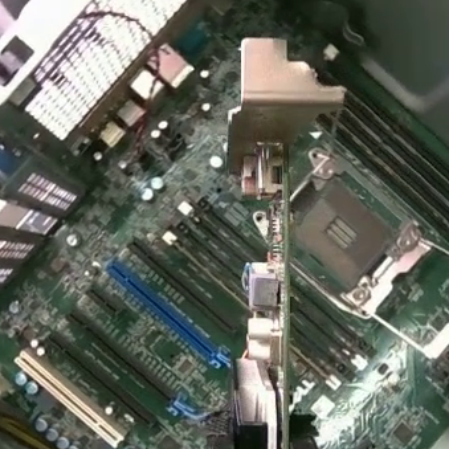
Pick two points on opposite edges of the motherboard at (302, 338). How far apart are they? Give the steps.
Real size ~ 30.2 cm
Edge pixels: (81, 146), (428, 447)
Size in the image = sqrt((428 - 81)**2 + (447 - 146)**2) = 459 px
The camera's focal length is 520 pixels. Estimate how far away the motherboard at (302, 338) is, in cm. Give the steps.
Depth = focal length * real size / size in the image = 520 * 30.2 / 459 = 34.2 cm
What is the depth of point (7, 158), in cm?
23.0
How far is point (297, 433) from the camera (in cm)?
13.9
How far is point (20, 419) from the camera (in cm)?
34.3
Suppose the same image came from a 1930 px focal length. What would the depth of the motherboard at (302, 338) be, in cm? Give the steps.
Depth = focal length * real size / size in the image = 1930 * 30.2 / 459 = 127.0 cm
